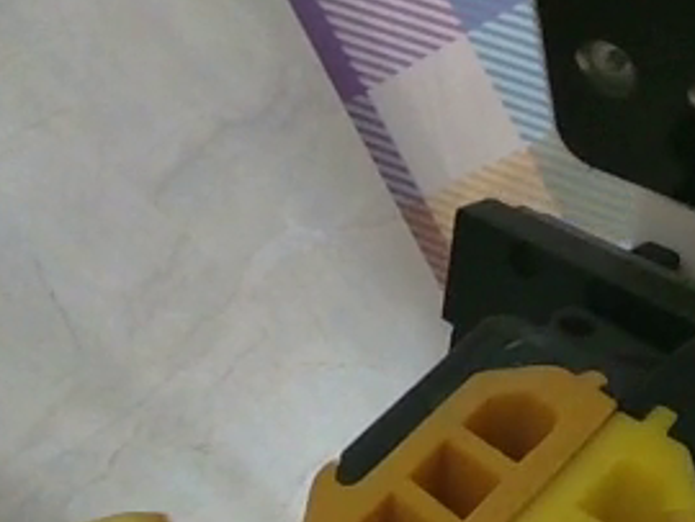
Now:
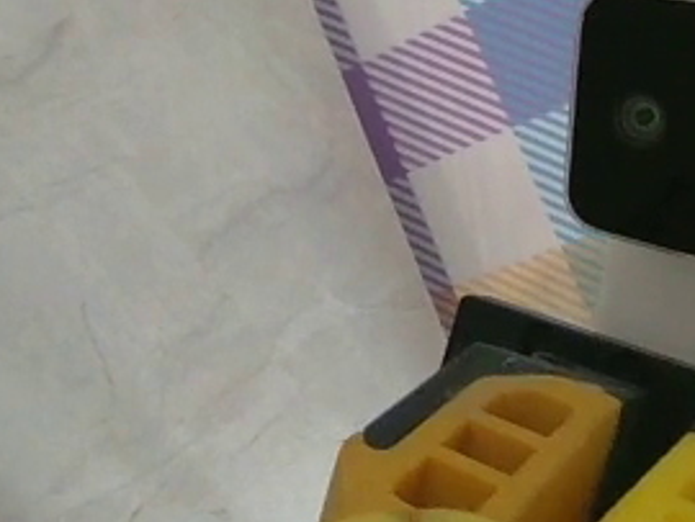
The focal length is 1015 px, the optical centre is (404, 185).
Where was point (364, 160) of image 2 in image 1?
[319, 83]
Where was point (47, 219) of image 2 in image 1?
out of view
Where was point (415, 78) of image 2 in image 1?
out of view
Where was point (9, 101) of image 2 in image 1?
out of view
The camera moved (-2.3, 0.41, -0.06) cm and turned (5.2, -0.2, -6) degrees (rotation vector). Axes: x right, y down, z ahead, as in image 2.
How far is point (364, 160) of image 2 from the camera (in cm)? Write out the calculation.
Same point in image 1: (319, 83)
Lens distortion: small
Without the rotation = (319, 83) rotated by (-5.2, 0.2, 6) degrees = (329, 167)
Shift in x = 329 - 364 = -35 px
Pixels from centre = 329 - 404 = -75 px
Depth = (focal length * move right - pixels from centre * move ahead) / shift = (1015 * (-2.3) - (-75) * (-0.06)) / (-35) = (-2334.5 - 4.5) / (-35) = -2339 / (-35) = 66.8 cm
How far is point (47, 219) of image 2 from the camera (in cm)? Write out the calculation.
Same point in image 1: out of view, so can't triangulate
Depth by eye: about 41.4 cm
